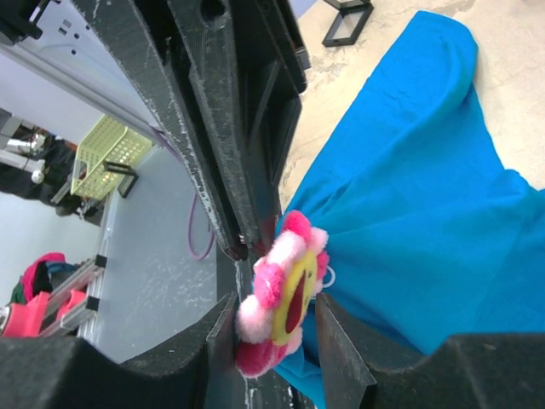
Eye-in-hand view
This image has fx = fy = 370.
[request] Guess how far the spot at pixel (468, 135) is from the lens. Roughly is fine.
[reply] About 37 centimeters.
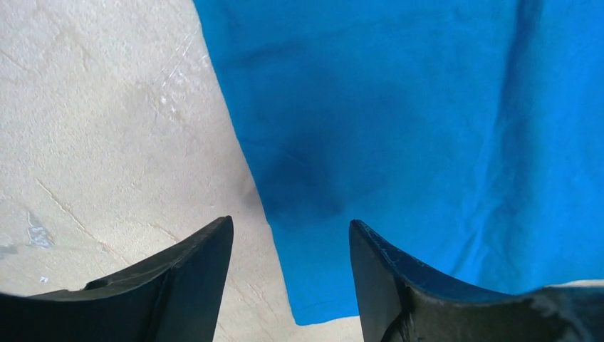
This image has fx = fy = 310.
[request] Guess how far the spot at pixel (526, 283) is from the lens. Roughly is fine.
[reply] About 20 centimeters.
